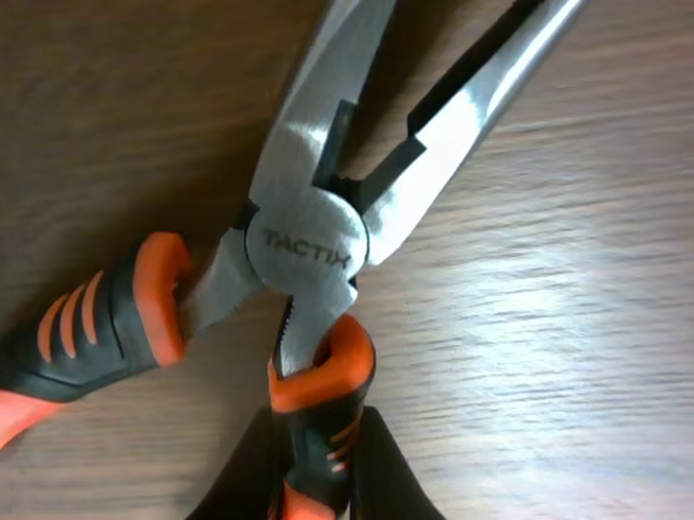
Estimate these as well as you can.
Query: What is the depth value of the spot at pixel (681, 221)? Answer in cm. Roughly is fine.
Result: Approx. 9 centimeters.
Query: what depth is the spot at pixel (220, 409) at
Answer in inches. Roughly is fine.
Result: Approx. 4 inches.
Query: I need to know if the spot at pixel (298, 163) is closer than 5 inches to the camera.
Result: Yes.
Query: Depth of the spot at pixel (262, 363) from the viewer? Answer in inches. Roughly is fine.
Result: Approx. 4 inches.
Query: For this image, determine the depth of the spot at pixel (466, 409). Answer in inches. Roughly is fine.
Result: Approx. 4 inches.
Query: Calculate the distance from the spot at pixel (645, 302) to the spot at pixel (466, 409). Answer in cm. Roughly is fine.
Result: Approx. 4 centimeters.
